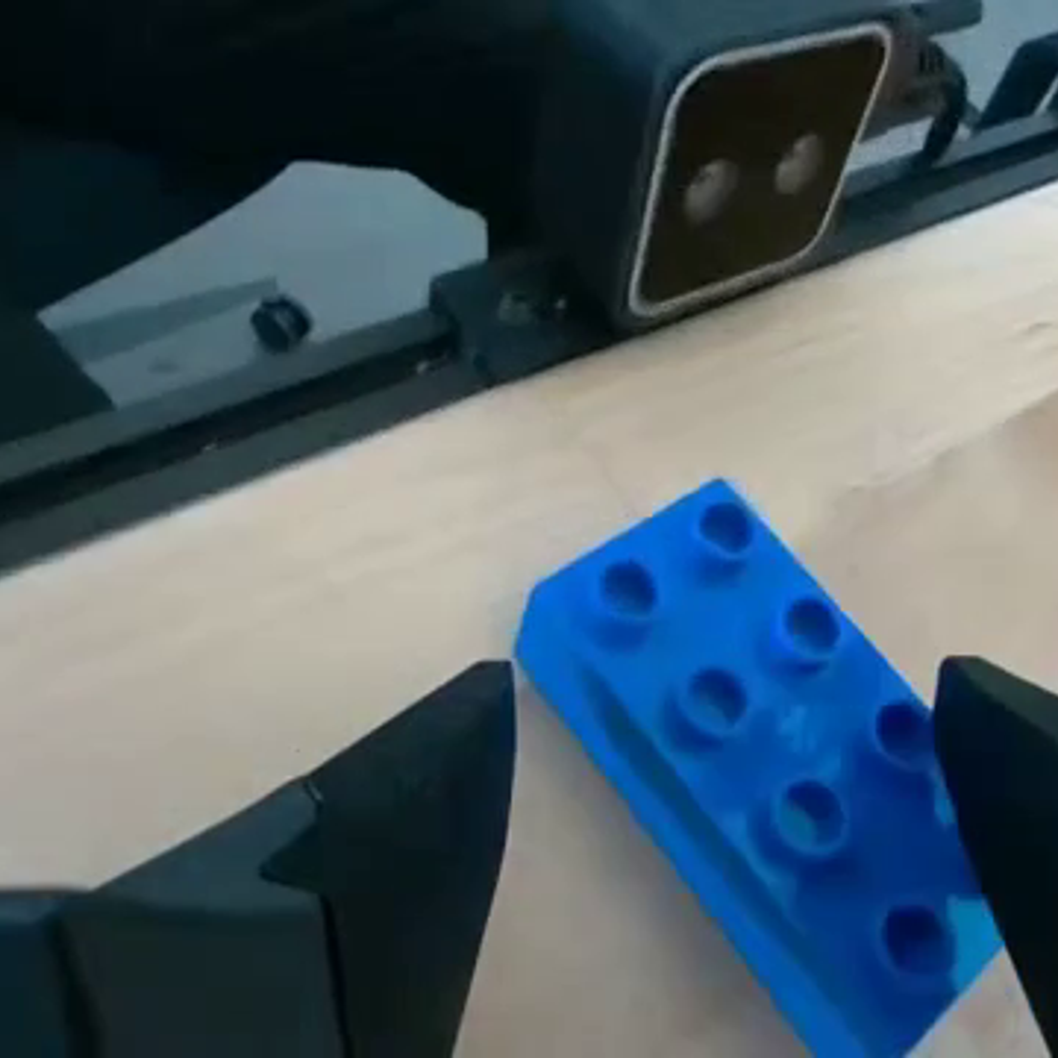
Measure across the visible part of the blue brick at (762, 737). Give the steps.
True size ≈ 6.8 cm
Endpoints: (613, 538), (957, 996)
Size in the image = √((957 - 613)² + (996 - 538)²) = 573 px
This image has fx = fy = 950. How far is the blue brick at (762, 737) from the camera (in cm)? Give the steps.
Distance = focal length × true size / size in the image = 950 × 6.8 / 573 = 11.3 cm
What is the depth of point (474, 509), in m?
0.15
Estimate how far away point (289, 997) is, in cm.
5.3
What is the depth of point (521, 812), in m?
0.13
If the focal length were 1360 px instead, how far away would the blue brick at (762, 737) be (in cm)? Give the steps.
Distance = focal length × true size / size in the image = 1360 × 6.8 / 573 = 16.1 cm
